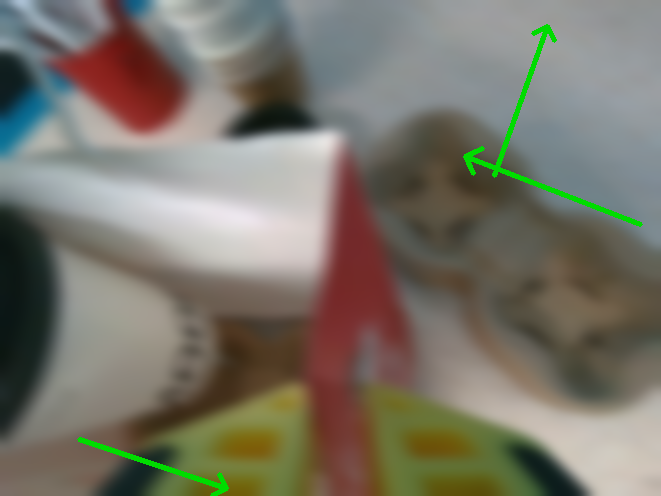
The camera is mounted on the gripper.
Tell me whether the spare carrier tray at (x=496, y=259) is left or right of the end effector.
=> right
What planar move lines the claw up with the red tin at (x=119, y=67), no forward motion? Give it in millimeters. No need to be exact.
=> left: 206 millimetres and up: 61 millimetres
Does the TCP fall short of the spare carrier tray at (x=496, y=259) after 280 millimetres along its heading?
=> nope
